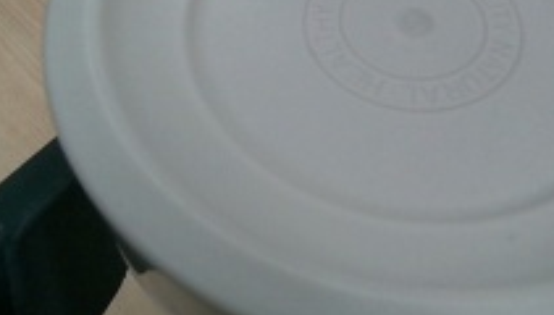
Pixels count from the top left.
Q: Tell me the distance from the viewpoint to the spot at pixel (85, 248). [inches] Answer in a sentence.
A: The depth of the spot at pixel (85, 248) is 3.2 inches.
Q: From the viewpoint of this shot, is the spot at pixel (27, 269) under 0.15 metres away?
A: yes
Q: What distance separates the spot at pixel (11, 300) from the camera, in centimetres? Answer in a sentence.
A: The spot at pixel (11, 300) is at a depth of 6.7 centimetres.
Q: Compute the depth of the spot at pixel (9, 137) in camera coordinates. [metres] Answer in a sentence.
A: From the viewpoint of this photo, the spot at pixel (9, 137) is 0.191 metres away.
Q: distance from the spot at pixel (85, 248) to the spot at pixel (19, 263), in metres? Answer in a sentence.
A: The segment joining the spot at pixel (85, 248) and the spot at pixel (19, 263) has a length of 0.014 metres.
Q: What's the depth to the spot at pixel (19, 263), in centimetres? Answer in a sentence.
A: The spot at pixel (19, 263) is at a depth of 6.7 centimetres.
